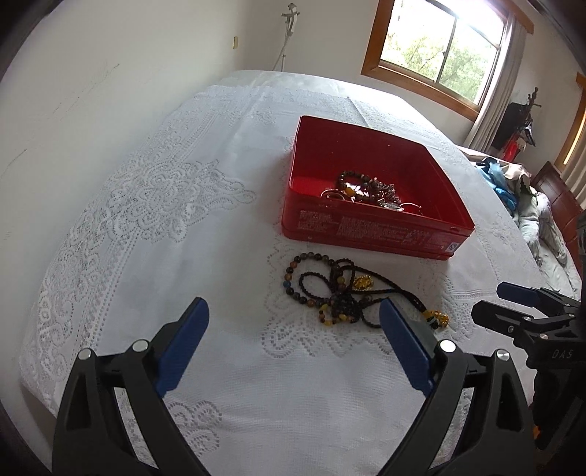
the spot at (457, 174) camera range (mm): 466
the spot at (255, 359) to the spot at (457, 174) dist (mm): 621
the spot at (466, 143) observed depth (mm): 1831
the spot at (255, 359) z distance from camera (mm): 175
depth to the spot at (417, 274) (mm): 252
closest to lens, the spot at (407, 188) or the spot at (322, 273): spot at (322, 273)
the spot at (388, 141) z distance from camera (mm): 371
